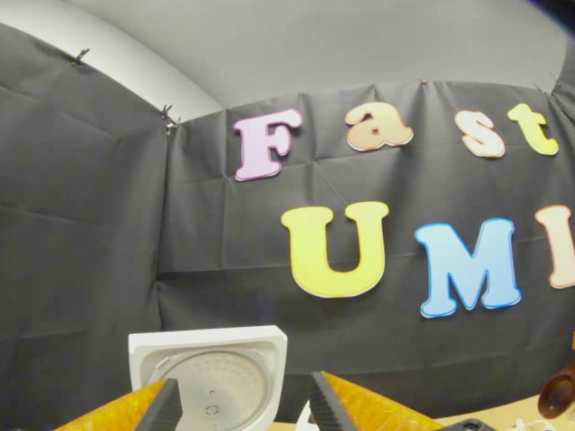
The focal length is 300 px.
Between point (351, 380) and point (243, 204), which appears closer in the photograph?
point (351, 380)

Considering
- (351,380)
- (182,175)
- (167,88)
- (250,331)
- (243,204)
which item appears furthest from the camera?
(167,88)

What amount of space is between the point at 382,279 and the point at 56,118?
4.023ft

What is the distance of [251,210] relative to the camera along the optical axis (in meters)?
1.050

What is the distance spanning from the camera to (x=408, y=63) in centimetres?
218.7

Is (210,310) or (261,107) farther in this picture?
(261,107)

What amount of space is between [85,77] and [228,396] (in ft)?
4.291

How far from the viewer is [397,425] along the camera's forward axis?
0.074 meters

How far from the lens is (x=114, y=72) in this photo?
1769 mm

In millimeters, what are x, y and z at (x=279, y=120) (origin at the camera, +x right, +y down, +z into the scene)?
(-21, -455, 1167)

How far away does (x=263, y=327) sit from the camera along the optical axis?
0.431m

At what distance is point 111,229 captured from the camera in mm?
902

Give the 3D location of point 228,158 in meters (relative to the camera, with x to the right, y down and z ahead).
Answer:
(-0.240, -0.279, 1.182)

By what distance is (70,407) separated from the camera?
49.6cm

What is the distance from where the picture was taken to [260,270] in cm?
95.0

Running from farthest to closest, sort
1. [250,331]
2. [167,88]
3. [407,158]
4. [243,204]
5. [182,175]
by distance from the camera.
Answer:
[167,88]
[182,175]
[243,204]
[407,158]
[250,331]

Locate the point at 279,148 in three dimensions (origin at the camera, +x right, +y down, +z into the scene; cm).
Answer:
(-2.5, -30.3, 111.8)

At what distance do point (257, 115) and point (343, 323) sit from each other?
1.014 metres

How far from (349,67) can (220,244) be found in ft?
7.962

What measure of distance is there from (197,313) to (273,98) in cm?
109.8

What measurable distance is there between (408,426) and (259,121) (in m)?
1.262

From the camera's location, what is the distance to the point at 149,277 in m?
1.039

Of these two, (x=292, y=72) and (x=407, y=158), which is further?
(x=292, y=72)
